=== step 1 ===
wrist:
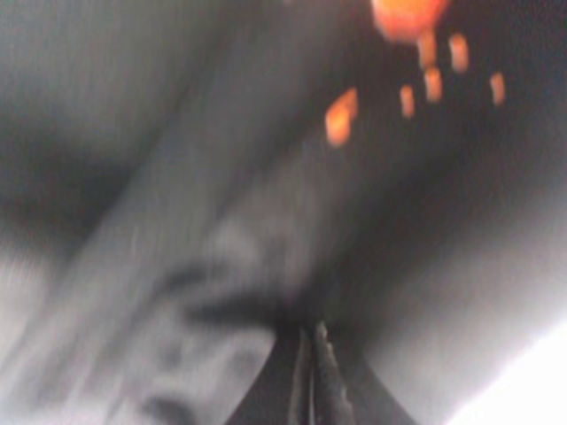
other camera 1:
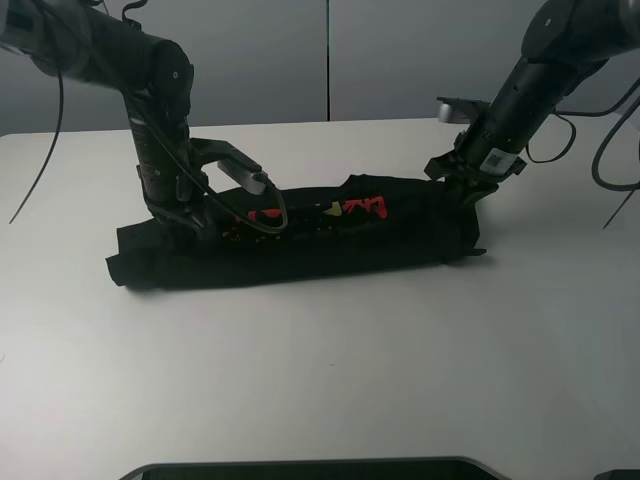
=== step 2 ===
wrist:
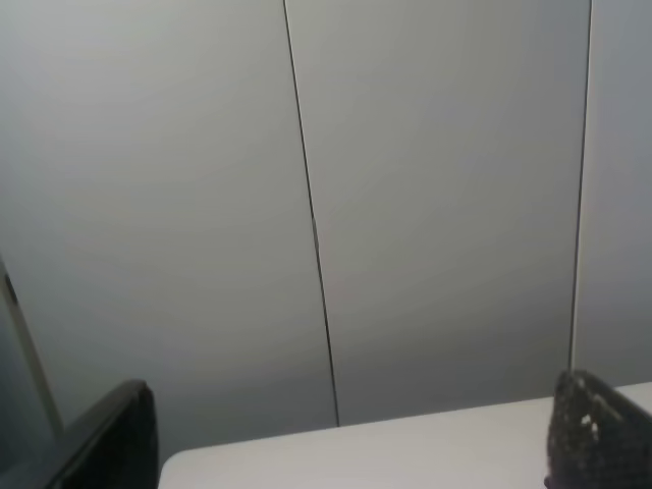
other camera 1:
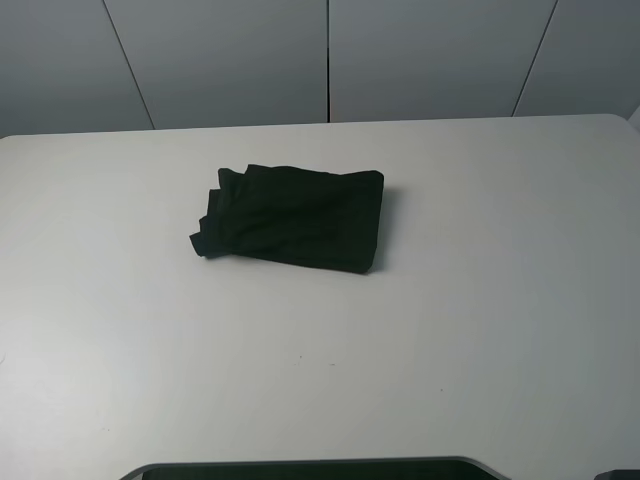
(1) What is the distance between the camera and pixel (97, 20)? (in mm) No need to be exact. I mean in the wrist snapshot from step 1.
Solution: approx. 93 millimeters
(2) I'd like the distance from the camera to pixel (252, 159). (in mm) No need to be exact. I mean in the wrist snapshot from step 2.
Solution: approx. 792 millimeters
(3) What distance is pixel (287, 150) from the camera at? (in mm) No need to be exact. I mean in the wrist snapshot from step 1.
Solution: approx. 104 millimeters
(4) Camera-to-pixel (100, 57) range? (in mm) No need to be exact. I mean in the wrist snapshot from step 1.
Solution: approx. 96 millimeters
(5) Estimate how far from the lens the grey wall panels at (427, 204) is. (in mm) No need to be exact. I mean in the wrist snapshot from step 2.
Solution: approx. 841 millimeters
